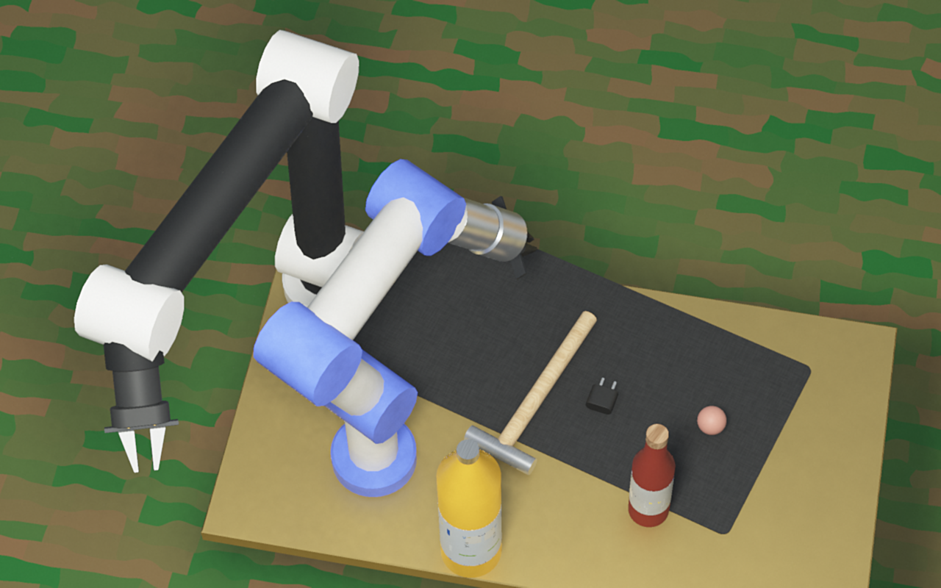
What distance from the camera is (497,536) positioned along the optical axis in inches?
124.02

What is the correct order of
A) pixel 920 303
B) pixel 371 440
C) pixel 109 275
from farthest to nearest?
pixel 920 303 > pixel 371 440 > pixel 109 275

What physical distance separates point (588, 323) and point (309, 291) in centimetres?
43.0

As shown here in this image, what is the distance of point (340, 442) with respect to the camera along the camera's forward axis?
329.6cm

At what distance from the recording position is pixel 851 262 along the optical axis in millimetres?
4415

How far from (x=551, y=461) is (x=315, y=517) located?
0.357 m

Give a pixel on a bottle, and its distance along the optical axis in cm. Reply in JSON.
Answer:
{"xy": [470, 510], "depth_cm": 303.2}

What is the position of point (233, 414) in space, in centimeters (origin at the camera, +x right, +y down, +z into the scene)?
(-45.0, 22.8, 425.6)

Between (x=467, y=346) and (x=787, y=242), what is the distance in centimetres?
121.8

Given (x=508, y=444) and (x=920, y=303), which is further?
(x=920, y=303)

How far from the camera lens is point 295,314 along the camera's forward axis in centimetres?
288.4

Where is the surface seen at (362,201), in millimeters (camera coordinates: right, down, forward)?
(-218, -186, 4508)

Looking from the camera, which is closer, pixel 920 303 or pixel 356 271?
pixel 356 271

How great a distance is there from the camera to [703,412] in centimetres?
330.8

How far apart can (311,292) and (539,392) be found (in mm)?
389

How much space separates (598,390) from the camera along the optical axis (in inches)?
131.87

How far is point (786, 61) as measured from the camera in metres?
4.680

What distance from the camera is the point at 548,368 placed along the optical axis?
132.58 inches
